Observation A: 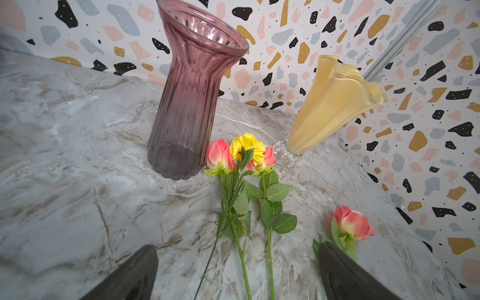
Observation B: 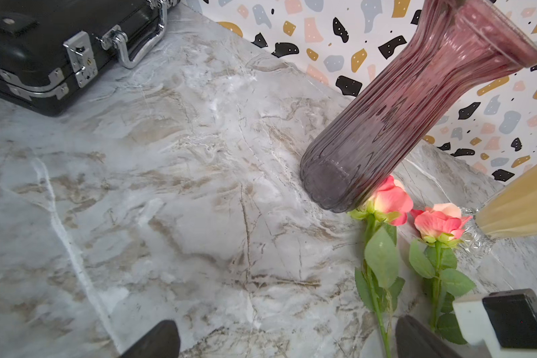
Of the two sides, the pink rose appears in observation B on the right.
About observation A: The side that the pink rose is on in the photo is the right.
